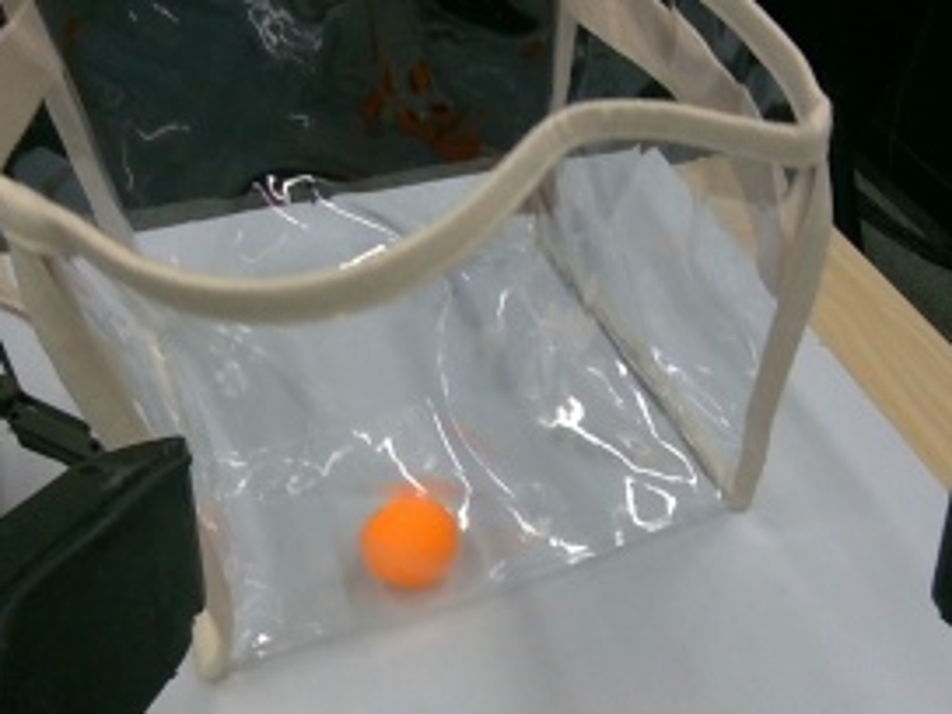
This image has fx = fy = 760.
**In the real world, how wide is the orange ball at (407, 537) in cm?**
4.0

